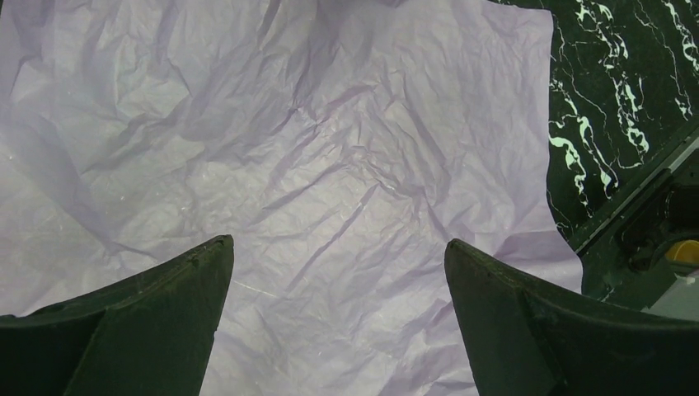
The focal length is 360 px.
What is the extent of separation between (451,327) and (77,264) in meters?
0.354

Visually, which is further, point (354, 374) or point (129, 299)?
point (354, 374)

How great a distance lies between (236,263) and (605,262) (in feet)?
1.501

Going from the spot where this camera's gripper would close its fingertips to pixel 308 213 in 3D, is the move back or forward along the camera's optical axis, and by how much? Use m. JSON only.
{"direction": "forward", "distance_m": 0.204}

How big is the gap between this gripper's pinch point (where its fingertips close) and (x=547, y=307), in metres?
0.086

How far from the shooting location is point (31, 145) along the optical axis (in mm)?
263

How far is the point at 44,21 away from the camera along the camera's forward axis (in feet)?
0.865

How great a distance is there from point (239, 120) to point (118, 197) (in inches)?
4.69

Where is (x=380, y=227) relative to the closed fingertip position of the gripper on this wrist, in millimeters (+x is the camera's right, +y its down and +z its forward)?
(41, 9, 220)

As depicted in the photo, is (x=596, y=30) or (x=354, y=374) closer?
(x=354, y=374)

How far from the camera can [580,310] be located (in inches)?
2.91

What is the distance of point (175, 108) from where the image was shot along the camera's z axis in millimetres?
300

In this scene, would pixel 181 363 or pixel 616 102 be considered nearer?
pixel 181 363

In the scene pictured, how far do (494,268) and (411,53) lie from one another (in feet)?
1.079

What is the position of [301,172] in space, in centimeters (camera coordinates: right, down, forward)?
(-4.1, -2.8, 34.8)

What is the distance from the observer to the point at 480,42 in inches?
15.85

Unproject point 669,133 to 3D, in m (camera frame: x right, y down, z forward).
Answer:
(0.448, -0.094, 0.483)

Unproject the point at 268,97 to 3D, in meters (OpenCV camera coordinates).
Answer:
(-0.066, -0.092, 0.316)

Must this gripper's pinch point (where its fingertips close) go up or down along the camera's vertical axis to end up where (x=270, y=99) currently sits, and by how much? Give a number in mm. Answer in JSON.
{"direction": "up", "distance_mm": 109}

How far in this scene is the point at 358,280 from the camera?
366 millimetres

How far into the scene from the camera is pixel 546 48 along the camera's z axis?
1.393 ft

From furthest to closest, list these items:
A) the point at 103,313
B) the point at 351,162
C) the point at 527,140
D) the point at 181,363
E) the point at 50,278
the point at 527,140 > the point at 351,162 > the point at 50,278 > the point at 181,363 > the point at 103,313

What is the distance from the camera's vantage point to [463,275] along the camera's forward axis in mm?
126

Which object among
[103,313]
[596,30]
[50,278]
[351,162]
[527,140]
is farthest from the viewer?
[596,30]

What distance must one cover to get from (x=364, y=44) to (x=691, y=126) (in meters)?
0.486

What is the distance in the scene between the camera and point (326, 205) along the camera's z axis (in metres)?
0.357

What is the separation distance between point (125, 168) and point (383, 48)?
0.889 ft
